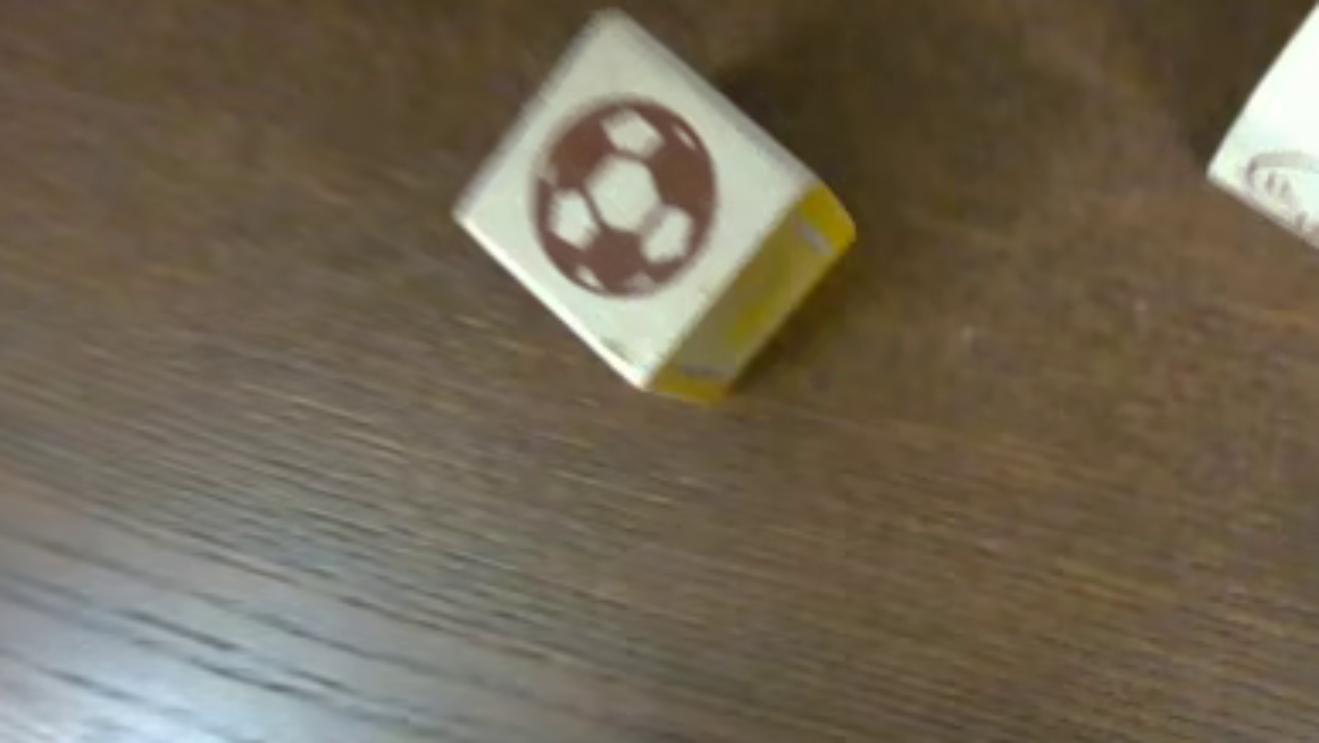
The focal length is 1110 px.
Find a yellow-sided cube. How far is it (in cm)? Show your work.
Position in the image: (649, 213)
Opposite edges: (565, 318), (738, 112)
Span in pixels = sqrt((738 - 565)^2 + (318 - 112)^2) = 269 px
Physical span ≈ 3.0 cm
Distance from the camera = focal length * physical span / span in pixels = 1110 * 3.0 / 269 = 12.4 cm
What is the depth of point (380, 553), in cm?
16.7
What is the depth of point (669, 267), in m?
0.122
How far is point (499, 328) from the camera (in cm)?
16.1
